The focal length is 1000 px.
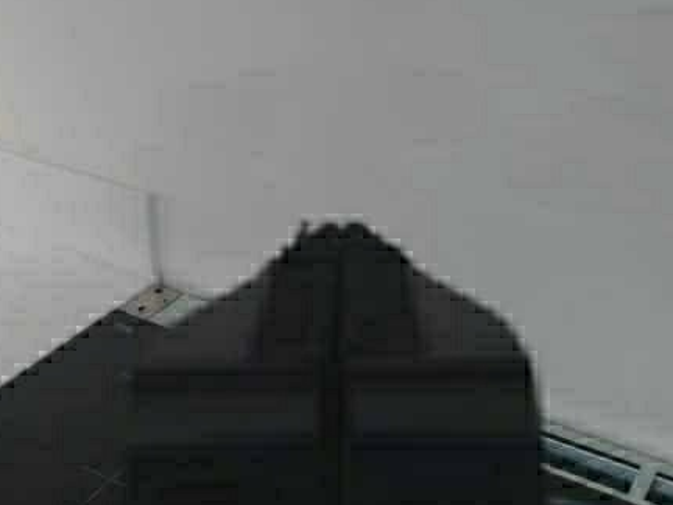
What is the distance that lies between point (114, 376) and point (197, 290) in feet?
0.510

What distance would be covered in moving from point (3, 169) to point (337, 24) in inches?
20.28

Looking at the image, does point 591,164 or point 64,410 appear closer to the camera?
point 591,164

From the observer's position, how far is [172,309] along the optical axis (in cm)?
102.3

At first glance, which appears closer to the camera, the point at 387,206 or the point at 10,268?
the point at 387,206

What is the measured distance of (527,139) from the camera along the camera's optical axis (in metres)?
0.771

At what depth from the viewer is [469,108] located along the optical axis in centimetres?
78.6

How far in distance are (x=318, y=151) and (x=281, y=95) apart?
0.060 metres

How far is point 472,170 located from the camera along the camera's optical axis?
2.659 ft

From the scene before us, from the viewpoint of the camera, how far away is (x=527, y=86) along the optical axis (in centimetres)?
75.1

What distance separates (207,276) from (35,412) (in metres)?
0.229

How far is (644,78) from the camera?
0.699m

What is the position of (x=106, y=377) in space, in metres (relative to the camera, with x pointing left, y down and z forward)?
(0.209, 0.114, 0.933)

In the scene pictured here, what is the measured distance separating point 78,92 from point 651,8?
0.599 metres

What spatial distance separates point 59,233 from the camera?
44.93 inches

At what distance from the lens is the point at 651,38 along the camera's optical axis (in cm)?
68.2

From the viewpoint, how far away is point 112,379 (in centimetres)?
92.7

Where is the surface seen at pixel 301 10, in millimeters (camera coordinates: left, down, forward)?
(30, -203, 832)

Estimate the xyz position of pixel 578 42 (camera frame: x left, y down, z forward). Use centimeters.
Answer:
(-17.6, -15.2, 71.3)

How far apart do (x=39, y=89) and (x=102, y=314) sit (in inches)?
9.77

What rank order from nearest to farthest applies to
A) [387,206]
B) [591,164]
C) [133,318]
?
[591,164] → [387,206] → [133,318]

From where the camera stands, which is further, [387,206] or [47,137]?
[47,137]

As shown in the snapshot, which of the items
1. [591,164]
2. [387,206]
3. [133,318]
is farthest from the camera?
[133,318]
